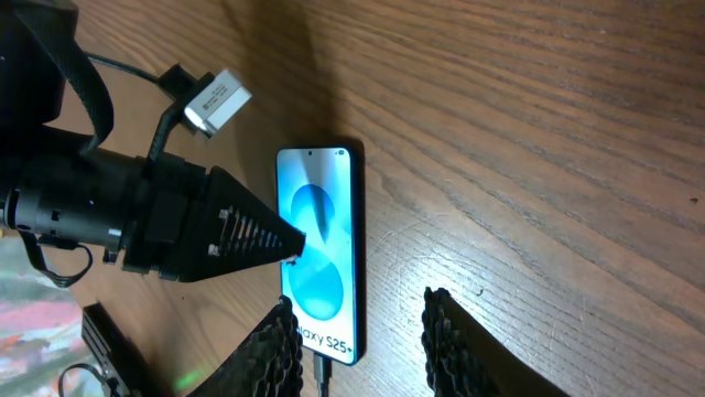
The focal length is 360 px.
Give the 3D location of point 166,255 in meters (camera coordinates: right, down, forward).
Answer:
(-0.100, 0.032, 0.194)

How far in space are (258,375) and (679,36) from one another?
0.196 m

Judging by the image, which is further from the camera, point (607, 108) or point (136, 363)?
point (136, 363)

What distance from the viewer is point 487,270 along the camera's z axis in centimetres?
19.9

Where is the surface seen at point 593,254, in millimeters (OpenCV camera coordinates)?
(116, 27, 169)

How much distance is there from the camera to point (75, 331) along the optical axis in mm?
987

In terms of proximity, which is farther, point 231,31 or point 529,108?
point 231,31

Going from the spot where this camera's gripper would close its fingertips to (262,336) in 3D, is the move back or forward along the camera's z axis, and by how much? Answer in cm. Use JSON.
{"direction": "back", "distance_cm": 1.8}

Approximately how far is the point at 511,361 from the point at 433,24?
18.9 centimetres

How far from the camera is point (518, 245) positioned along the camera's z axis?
0.188 metres

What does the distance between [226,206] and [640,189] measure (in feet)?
0.681

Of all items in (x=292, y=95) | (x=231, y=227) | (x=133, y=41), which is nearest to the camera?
(x=231, y=227)

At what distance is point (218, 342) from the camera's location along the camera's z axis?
0.370m

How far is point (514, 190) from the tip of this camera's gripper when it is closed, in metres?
0.132

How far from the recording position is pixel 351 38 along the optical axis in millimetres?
235

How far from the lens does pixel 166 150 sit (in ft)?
1.268

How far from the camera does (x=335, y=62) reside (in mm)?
244

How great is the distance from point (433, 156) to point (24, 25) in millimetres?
206

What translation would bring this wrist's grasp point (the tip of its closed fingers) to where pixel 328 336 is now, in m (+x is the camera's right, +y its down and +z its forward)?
(-0.015, 0.069, 0.171)

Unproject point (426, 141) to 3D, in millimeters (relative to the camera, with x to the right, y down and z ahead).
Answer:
(46, -33, 212)

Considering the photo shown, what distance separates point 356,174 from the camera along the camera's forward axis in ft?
0.785

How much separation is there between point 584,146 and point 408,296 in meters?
0.131

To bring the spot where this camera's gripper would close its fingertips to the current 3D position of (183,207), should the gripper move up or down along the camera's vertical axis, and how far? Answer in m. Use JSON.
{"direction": "up", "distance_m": 0.029}

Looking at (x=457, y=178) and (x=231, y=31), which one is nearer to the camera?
(x=457, y=178)

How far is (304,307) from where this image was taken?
0.905ft

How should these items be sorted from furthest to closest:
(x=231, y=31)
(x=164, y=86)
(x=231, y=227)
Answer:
(x=231, y=31), (x=164, y=86), (x=231, y=227)
